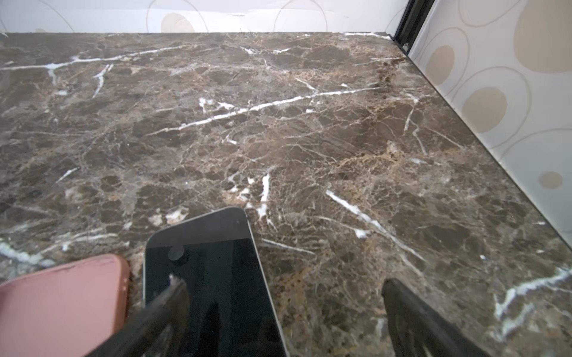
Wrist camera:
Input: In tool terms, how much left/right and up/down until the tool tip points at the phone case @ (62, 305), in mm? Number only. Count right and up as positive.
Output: [-135, -31]
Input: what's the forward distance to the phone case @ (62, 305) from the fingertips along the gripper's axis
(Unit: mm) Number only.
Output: 12
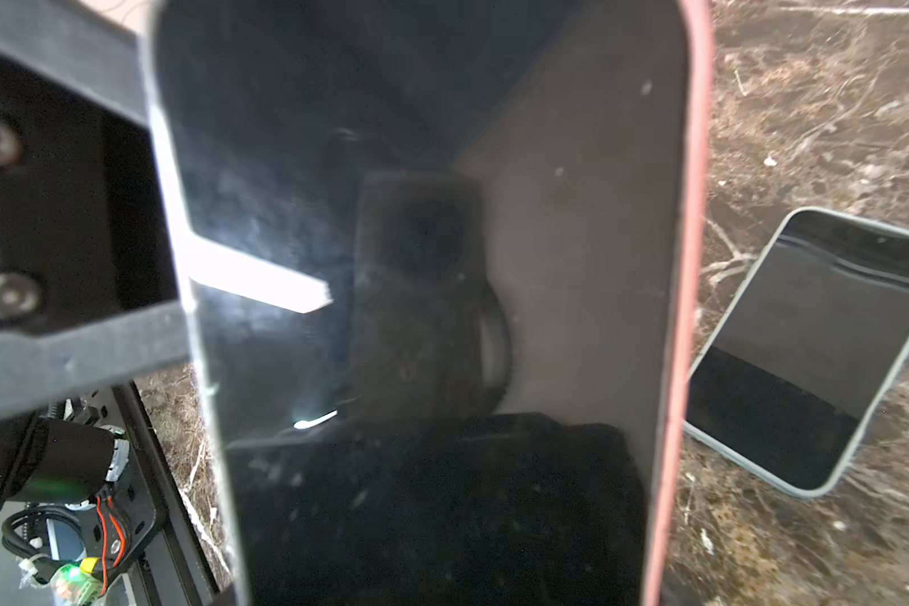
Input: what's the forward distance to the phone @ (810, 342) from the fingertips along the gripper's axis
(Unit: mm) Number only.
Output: 118
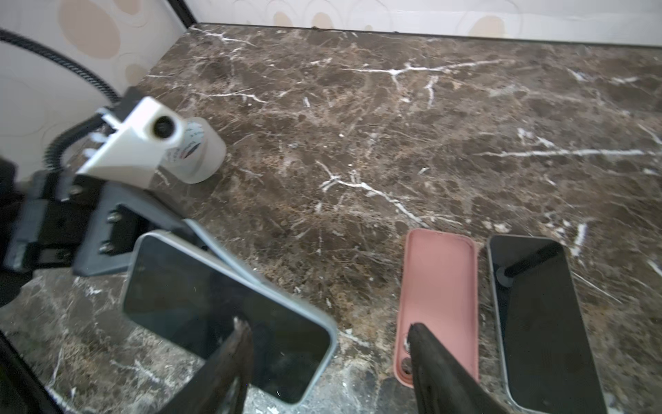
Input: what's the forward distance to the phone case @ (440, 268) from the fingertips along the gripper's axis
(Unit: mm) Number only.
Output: 141
